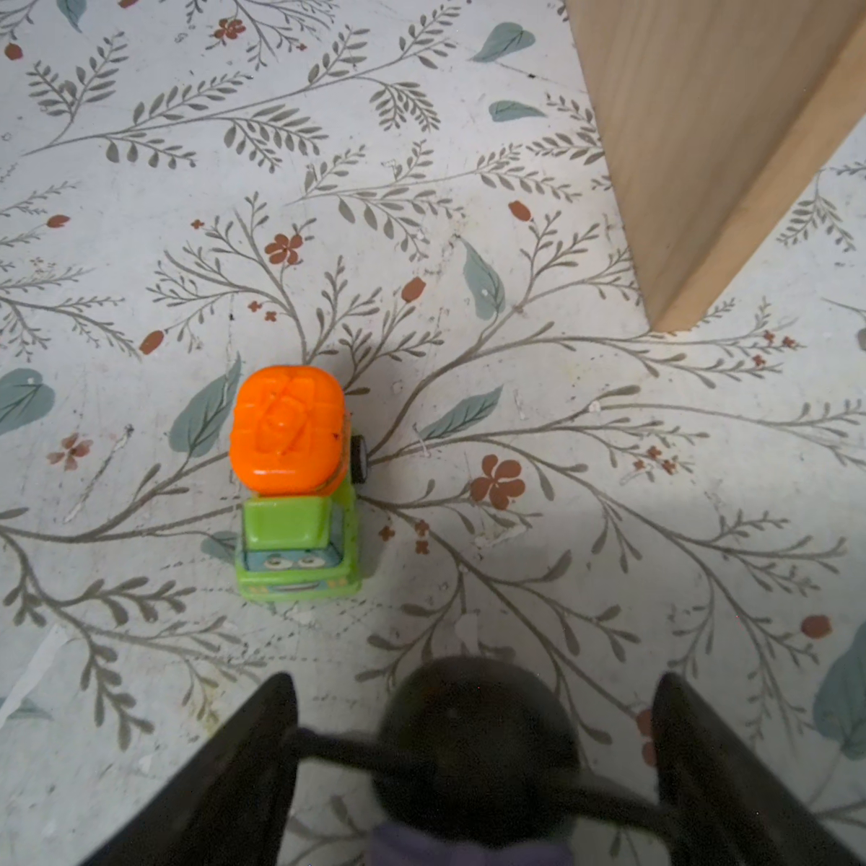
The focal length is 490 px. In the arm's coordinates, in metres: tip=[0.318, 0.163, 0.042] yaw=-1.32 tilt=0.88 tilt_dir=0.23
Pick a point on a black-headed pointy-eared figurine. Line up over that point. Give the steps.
Black-headed pointy-eared figurine: pixel (476, 749)
Going straight down, the gripper lands at: (472, 698)
Gap right in the image ≈ 0.001 m
Gap up in the image ≈ -0.005 m
Image right, in the arm's axes = (cos(yaw), sin(yaw)) = (cos(-1.32), sin(-1.32)) = (0.248, -0.969)
Image up, in the arm's axes = (-sin(yaw), cos(yaw)) = (0.969, 0.248)
Move = gap right * image right + gap up * image up = 0.001 * (0.248, -0.969) + (-0.005) * (0.969, 0.248) = (-0.005, -0.002) m
Goal = tip + move = (0.318, 0.163) + (-0.005, -0.002) = (0.313, 0.161) m
Distance to move = sqrt((-0.005)^2 + (-0.002)^2) = 0.005 m
Already lined up (within 0.02 m)? 0.005 < 0.02, so yes
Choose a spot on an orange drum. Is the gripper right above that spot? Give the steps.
Orange drum: pixel (293, 488)
Going straight down, the gripper lands at: (472, 698)
Gap right in the image ≈ -0.040 m
Gap up in the image ≈ 0.040 m
Image right, in the arm's axes = (cos(yaw), sin(yaw)) = (cos(-1.32), sin(-1.32)) = (0.248, -0.969)
Image up, in the arm's axes = (-sin(yaw), cos(yaw)) = (0.969, 0.248)
Move = gap right * image right + gap up * image up = -0.040 * (0.248, -0.969) + 0.040 * (0.969, 0.248) = (0.029, 0.049) m
Goal = tip + move = (0.318, 0.163) + (0.029, 0.049) = (0.347, 0.212) m
Distance to move = sqrt(0.029^2 + 0.049^2) = 0.057 m
Lined up (within 0.02 m)? 0.057 >= 0.02, so no
